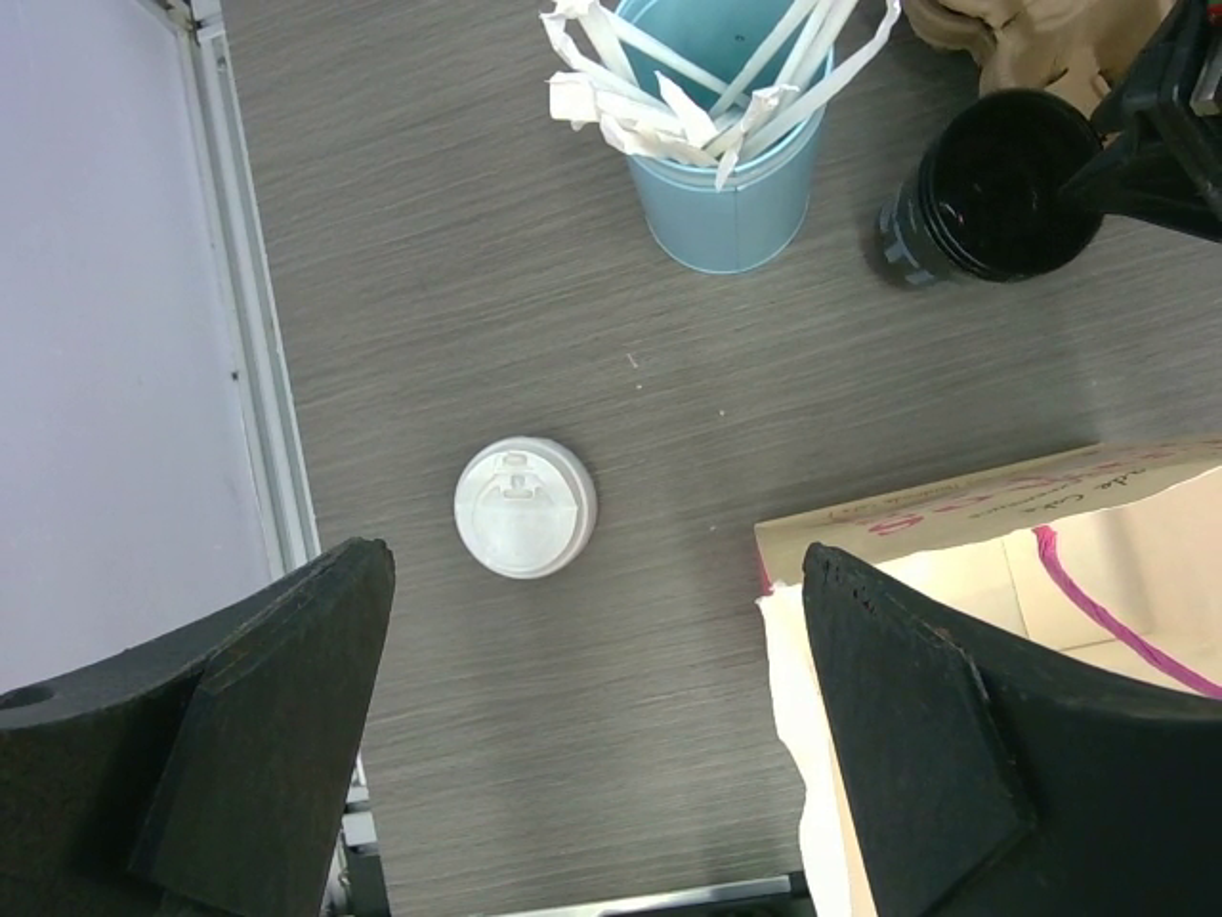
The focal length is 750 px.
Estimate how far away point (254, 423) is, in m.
0.578
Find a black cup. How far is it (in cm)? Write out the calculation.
Position in the image: (982, 211)
Edge pixels: (985, 99), (993, 282)
Span in the image = √((993 - 985)² + (282 - 99)²) = 183 px
True span ≈ 8.9 cm
Distance = focal length × true span / span in the image = 750 × 8.9 / 183 = 36.5 cm
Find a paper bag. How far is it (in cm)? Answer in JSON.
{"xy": [1138, 488], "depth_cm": 20.0}
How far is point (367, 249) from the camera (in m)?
0.528
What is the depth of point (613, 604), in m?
0.484
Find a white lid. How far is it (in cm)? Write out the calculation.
Position in the image: (524, 497)
Edge pixels: (455, 508), (596, 508)
Span in the image = 596 - 455 = 141 px
True span ≈ 9.0 cm
Distance = focal length × true span / span in the image = 750 × 9.0 / 141 = 47.9 cm
